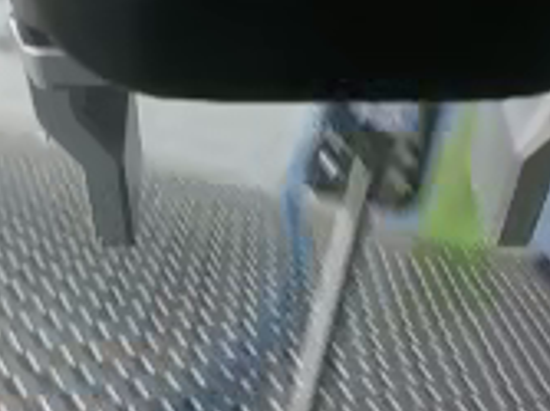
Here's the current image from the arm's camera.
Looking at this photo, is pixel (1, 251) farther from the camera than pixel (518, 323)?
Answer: no
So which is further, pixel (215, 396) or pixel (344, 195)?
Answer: pixel (215, 396)
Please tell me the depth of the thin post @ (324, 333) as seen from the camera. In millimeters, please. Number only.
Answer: 278
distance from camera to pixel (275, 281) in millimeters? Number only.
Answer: 512
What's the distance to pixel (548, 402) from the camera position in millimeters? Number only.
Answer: 453
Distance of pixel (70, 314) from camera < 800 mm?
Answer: yes
